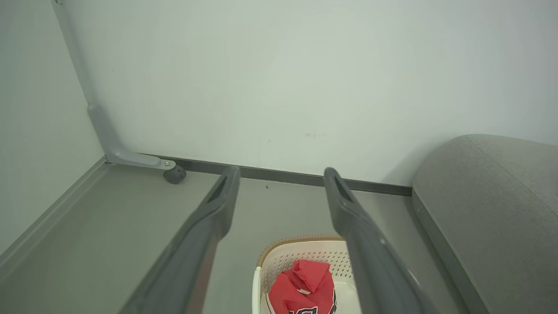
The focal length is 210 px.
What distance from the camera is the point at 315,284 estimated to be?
0.417 m

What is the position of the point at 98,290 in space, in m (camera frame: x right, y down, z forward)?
(-0.393, 0.269, 0.428)

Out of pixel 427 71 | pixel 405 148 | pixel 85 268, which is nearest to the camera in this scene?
pixel 85 268

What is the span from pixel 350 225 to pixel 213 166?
2.284 feet

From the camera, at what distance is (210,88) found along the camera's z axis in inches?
22.26

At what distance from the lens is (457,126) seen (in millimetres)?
624

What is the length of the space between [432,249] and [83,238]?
986 millimetres

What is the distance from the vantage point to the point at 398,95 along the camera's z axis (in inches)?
22.50

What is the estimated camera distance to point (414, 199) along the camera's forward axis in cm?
69.3

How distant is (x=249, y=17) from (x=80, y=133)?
52.7cm

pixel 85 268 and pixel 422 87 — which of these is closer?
pixel 85 268

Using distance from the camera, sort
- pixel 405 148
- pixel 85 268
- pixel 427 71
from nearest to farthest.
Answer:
pixel 85 268
pixel 427 71
pixel 405 148

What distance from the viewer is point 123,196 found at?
2.019 feet

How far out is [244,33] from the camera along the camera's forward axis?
1.592 ft

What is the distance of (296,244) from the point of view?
0.448 metres

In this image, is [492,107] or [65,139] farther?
[492,107]

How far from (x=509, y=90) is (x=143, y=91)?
1.011 meters

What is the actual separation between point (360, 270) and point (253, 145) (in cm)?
62.7

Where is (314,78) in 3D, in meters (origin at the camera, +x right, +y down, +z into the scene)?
(0.089, -0.228, 0.548)

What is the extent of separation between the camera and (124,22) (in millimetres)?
465

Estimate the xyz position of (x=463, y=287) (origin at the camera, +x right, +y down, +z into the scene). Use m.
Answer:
(0.453, 0.303, 0.495)

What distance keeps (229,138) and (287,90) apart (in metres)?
0.234

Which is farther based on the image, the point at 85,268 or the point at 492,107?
the point at 492,107
